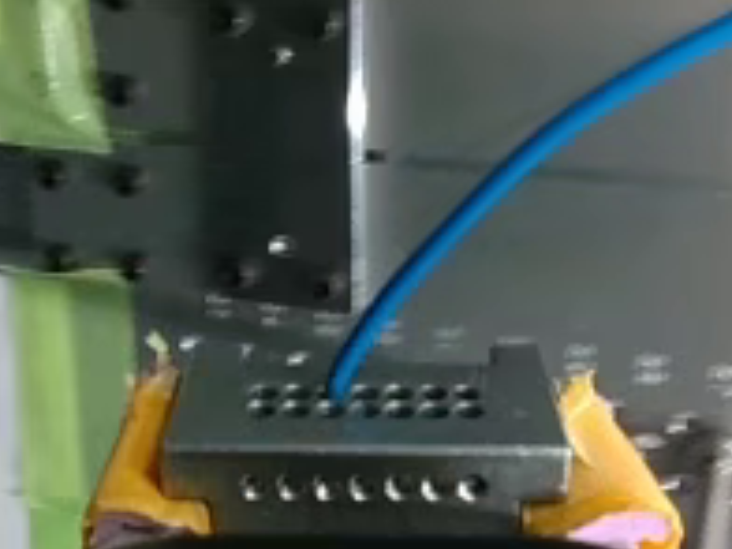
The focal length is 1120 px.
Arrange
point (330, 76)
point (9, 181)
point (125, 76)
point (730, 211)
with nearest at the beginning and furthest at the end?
point (730, 211) → point (330, 76) → point (125, 76) → point (9, 181)

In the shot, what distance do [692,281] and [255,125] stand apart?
0.137 m

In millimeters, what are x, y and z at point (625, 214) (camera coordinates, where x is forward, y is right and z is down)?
(315, 72, -17)

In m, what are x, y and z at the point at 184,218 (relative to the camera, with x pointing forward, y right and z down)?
(0.365, -0.059, -0.018)

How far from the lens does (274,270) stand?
0.356 meters

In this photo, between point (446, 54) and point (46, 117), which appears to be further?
point (46, 117)

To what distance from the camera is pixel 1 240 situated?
0.400 metres

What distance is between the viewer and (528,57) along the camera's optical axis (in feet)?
1.026

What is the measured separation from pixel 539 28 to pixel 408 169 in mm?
57

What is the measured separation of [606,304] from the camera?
323 mm

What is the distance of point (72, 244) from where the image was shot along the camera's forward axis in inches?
15.14

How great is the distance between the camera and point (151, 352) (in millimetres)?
386

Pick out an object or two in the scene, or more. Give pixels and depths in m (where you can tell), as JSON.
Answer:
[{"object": "thin blue cable", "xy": [674, 50]}, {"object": "flat grey metal connector", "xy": [375, 427]}, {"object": "black bracket plate", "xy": [274, 132], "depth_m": 0.343}]

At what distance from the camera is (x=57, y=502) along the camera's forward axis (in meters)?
0.420

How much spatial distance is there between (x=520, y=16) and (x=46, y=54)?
0.156m

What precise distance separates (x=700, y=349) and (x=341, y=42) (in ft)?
0.440

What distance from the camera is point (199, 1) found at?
13.51 inches

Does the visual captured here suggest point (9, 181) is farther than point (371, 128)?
Yes
